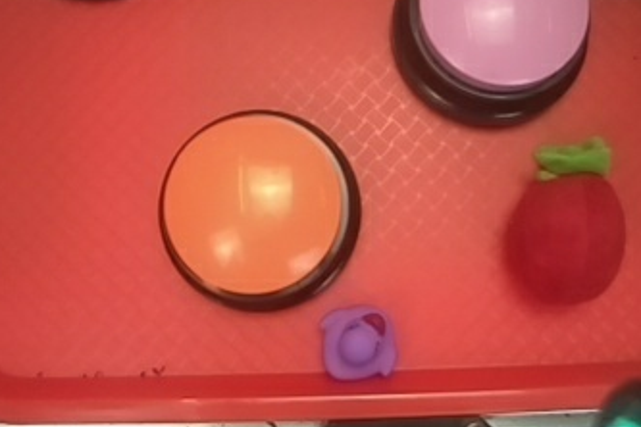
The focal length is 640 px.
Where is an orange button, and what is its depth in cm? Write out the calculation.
Position in the image: (258, 206)
Endpoints: (259, 110), (259, 310)
Size in pixels = 310 - 110 = 200 px
True size ~ 8.4 cm
Distance from the camera = focal length * true size / size in pixels = 640 * 8.4 / 200 = 26.9 cm
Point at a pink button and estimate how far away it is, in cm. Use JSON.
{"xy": [499, 12], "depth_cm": 26.2}
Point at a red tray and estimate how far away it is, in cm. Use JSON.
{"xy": [41, 285], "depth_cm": 28.8}
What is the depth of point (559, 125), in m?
0.29
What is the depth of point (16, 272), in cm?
28.8
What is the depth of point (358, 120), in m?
0.29
